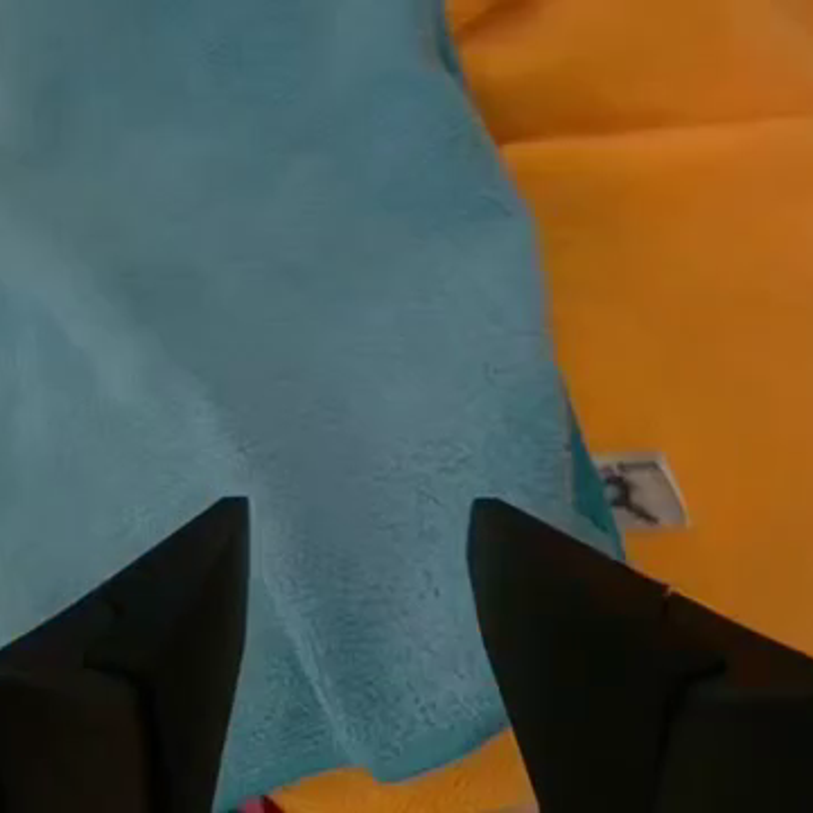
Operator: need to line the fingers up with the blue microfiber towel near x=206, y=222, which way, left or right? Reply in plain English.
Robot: In this image, the blue microfiber towel near x=206, y=222 sits on the gripper's left.
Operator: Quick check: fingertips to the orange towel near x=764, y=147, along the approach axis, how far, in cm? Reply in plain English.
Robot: The approach-axis offset between the TCP and the orange towel near x=764, y=147 is 9.6 cm.
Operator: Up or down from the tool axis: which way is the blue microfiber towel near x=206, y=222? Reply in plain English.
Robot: To aim directly at the blue microfiber towel near x=206, y=222, the end effector must shift, in its own frame, up.
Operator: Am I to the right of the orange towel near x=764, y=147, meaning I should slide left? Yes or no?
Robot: No.
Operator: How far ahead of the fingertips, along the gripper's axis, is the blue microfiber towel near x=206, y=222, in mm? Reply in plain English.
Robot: The axial distance from the jaws to the blue microfiber towel near x=206, y=222 is 91 mm.
